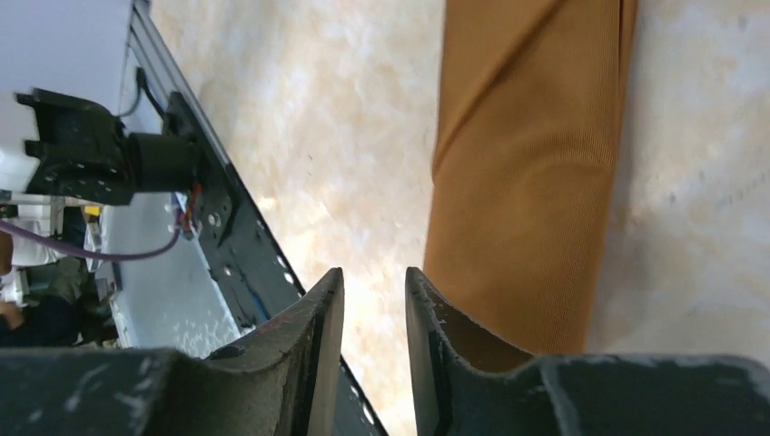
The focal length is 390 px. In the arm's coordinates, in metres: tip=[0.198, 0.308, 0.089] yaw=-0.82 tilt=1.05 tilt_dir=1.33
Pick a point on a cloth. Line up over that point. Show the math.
Cloth: pixel (538, 52)
Spot straight below the gripper: (455, 258)
Offset right in the picture ~ 0.035 m
Offset up in the picture ~ 0.092 m
Picture right, in the arm's axes = (cos(yaw), sin(yaw)) = (cos(-0.82), sin(-0.82)) = (0.682, -0.731)
Picture up, in the arm's axes = (-sin(yaw), cos(yaw)) = (0.731, 0.682)
Move = offset right * picture right + offset up * picture up = 0.035 * (0.682, -0.731) + 0.092 * (0.731, 0.682) = (0.091, 0.037) m
New position = tip + move = (0.198, 0.308) + (0.091, 0.037) = (0.289, 0.345) m
Distance to move = sqrt(0.091**2 + 0.037**2) = 0.098 m
Lined up to begin with (within 0.02 m)? 0.098 >= 0.02, so no
